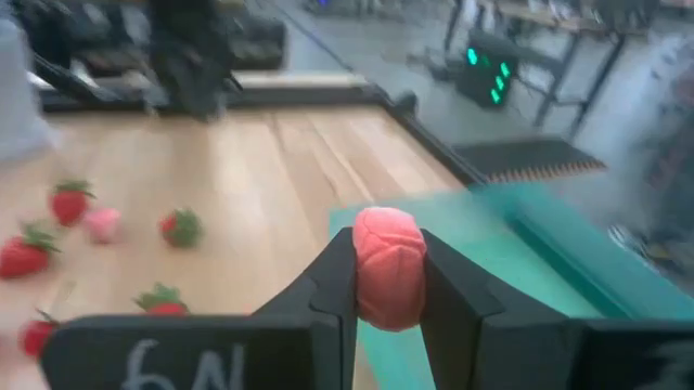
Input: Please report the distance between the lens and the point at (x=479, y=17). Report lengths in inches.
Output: 142.7 in
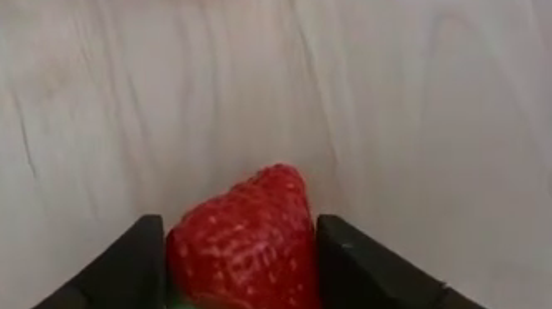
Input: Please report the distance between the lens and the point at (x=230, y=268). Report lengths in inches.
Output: 3.5 in
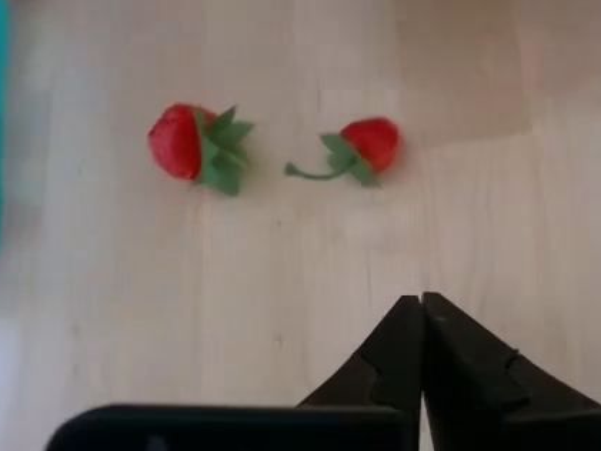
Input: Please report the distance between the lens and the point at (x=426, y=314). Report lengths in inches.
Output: 3.5 in
